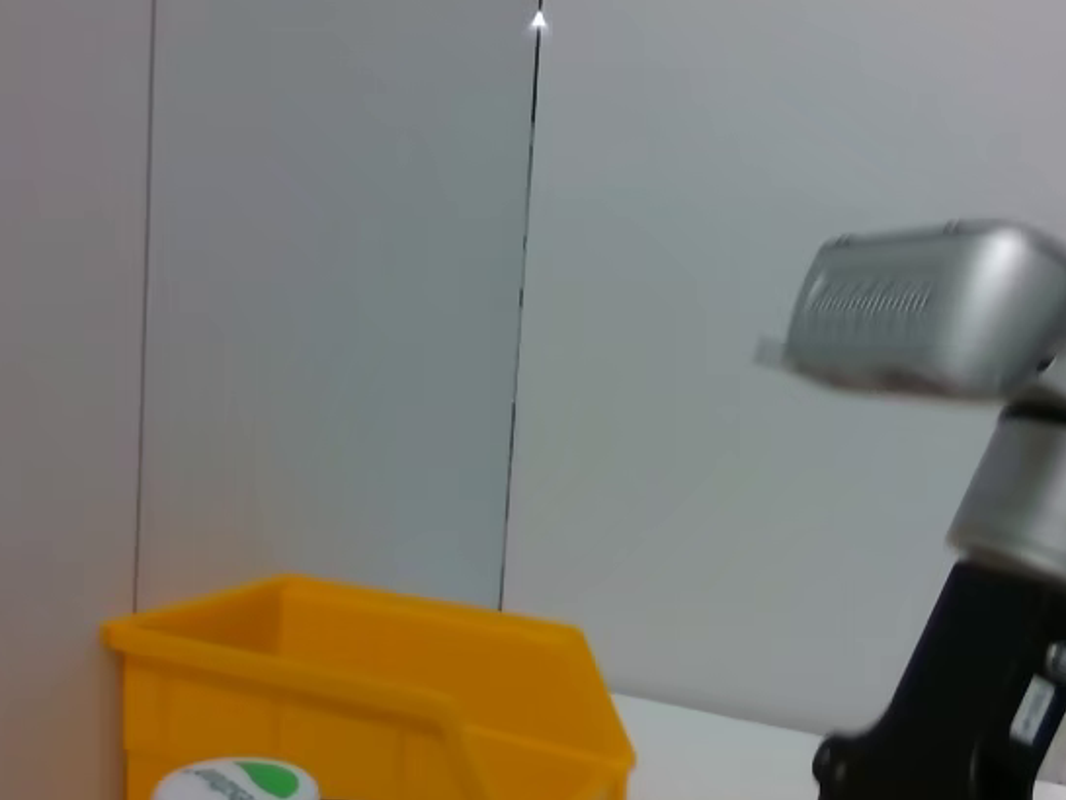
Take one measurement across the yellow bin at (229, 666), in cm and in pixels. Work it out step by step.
Real span ~ 23.7 cm
Edges: (124, 710), (628, 771)
Span in the image = sqrt((628 - 124)**2 + (771 - 710)**2) = 508 px
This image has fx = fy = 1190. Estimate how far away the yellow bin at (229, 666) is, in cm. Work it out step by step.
Distance from the camera = focal length * real span / span in the image = 1190 * 23.7 / 508 = 55.5 cm
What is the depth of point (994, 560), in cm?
39.4
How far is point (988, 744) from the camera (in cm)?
38.3
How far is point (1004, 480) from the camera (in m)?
0.40
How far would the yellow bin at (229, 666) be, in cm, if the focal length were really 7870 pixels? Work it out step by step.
Distance from the camera = focal length * real span / span in the image = 7870 * 23.7 / 508 = 367.2 cm
